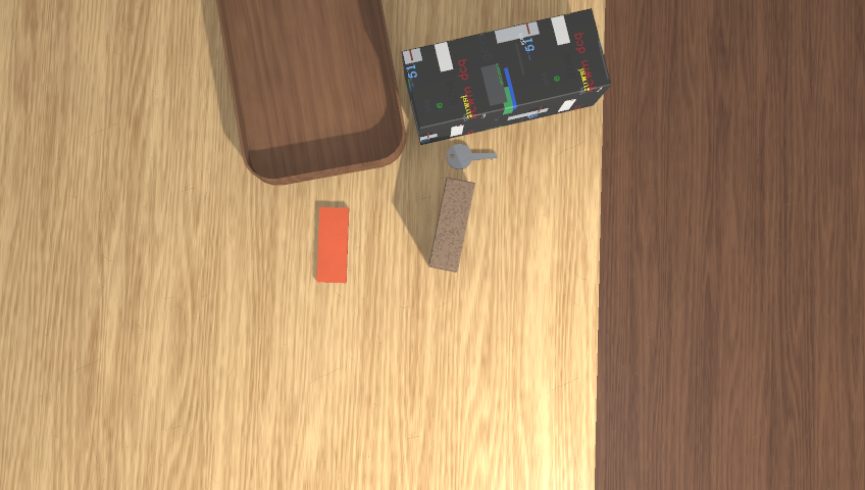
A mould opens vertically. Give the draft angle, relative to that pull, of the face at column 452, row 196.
Approximately 90°.
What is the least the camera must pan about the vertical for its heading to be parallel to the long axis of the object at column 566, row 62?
Approximately 73°.
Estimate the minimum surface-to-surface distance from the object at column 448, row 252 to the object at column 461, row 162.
Approximately 15 millimeters.
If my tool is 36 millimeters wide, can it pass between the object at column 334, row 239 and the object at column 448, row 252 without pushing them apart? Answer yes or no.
Yes.
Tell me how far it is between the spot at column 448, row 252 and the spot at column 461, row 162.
Approximately 87 millimeters.
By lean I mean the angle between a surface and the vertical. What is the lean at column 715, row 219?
Approximately 90°.
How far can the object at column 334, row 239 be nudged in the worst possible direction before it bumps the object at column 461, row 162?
Approximately 91 millimeters.
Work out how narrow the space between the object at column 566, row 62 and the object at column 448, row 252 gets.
Approximately 37 millimeters.
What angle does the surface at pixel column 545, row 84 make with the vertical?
Approximately 90°.
